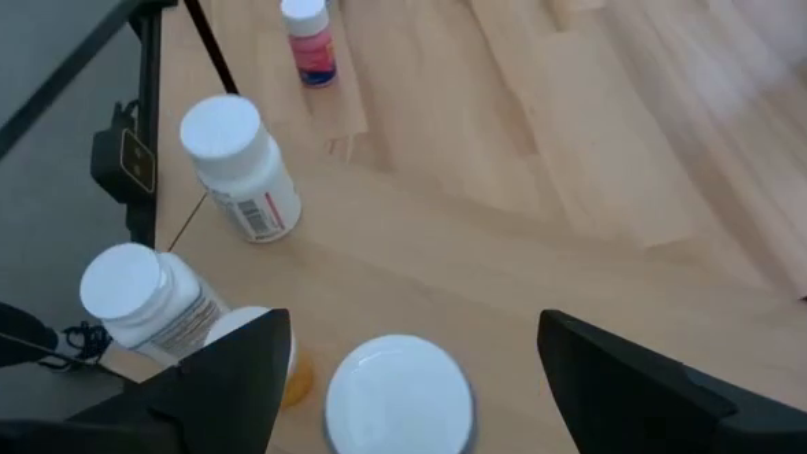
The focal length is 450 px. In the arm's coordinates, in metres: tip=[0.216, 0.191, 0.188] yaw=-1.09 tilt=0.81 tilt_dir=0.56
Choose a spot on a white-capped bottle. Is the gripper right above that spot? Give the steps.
White-capped bottle: at (398, 409)
Spot straight below the gripper: (420, 351)
Offset right in the image: about -0.007 m
Offset up in the image: about -0.016 m
Image right, in the arm's axes = (cos(yaw), sin(yaw)) = (cos(-1.09), sin(-1.09)) = (0.462, -0.887)
Image up, in the arm's axes = (-sin(yaw), cos(yaw)) = (0.887, 0.462)
Move = offset right * image right + offset up * image up = -0.007 * (0.462, -0.887) + (-0.016) * (0.887, 0.462) = (-0.017, -0.001) m
Target = tip + move = (0.216, 0.191) + (-0.017, -0.001) = (0.199, 0.190) m
Distance to move = sqrt((-0.017)^2 + (-0.001)^2) = 0.017 m
Lined up (within 0.02 m)? 0.017 < 0.02, so yes
